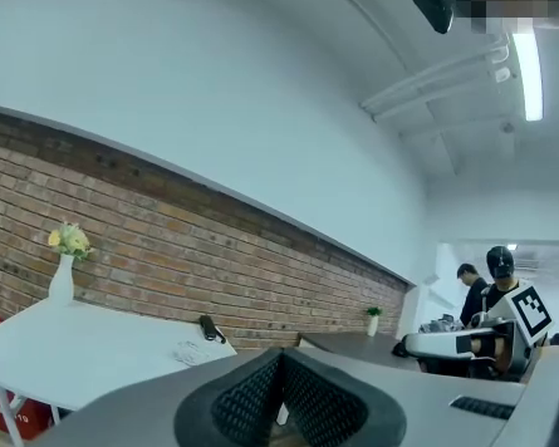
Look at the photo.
the spot at [121, 363] depth estimate (millimetres)	327
the spot at [315, 327] depth estimate (millimetres)	1237
the spot at [200, 183] depth estimate (millimetres)	908
